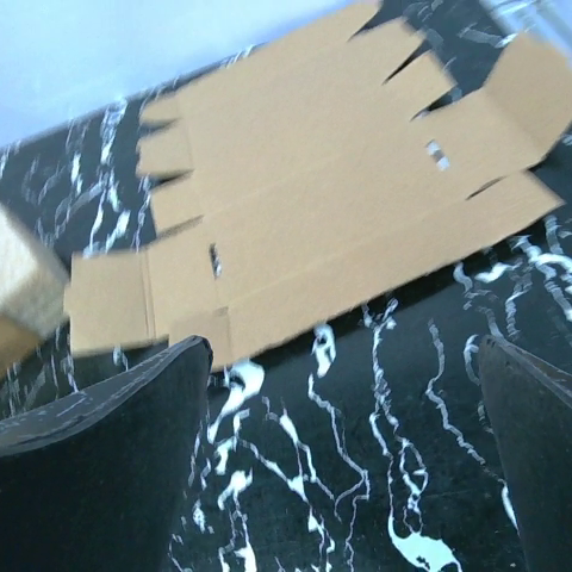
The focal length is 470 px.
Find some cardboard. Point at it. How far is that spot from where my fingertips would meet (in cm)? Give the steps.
Where the fingertips would meet: pixel (344, 352), depth ≈ 14.9 cm
Cardboard: pixel (319, 193), depth ≈ 34.0 cm
Ahead = object depth - fingertip depth = 34.0 - 14.9 = 19.1 cm
Right of the fingertips ≈ -2.0 cm
Down from the fingertips ≈ -9.0 cm
Distance = √(ahead² + right² + down²) = √(19.1² + (-2.0)² + (-9.0)²) = 21.2 cm
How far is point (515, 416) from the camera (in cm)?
11.8
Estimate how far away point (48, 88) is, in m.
0.469
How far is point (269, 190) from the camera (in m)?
0.355
